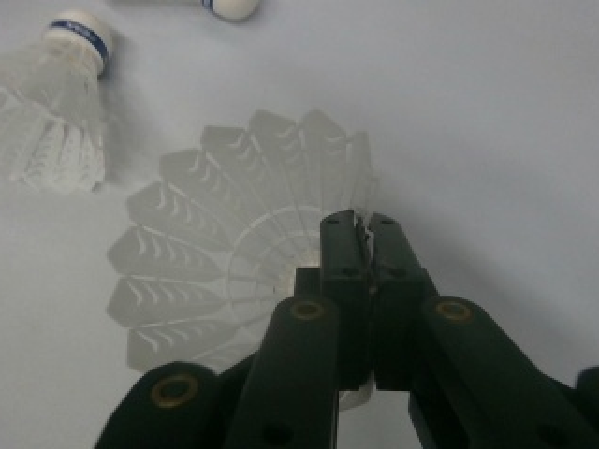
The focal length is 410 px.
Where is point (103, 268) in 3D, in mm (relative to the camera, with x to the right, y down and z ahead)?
(-84, 19, 177)

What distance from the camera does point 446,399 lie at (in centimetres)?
6.1

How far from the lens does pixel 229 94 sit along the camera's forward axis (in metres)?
0.196

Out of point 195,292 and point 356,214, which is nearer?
point 356,214

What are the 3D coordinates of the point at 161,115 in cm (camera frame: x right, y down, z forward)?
(-6.5, -5.2, 19.6)

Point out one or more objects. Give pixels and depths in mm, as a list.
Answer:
- shuttlecock (238, 244): 164 mm

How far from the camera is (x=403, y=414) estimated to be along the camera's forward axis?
0.506ft

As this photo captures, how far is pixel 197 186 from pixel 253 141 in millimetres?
30

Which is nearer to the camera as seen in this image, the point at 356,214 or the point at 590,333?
the point at 356,214

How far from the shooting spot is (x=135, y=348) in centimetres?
15.8

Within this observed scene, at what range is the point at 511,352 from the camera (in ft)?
0.198

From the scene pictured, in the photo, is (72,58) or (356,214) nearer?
(356,214)

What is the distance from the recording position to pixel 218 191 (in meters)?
0.166

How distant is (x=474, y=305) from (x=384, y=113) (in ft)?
0.437

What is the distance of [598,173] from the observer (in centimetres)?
17.3

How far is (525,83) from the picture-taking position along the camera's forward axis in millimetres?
187

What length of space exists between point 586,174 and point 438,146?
0.066 m
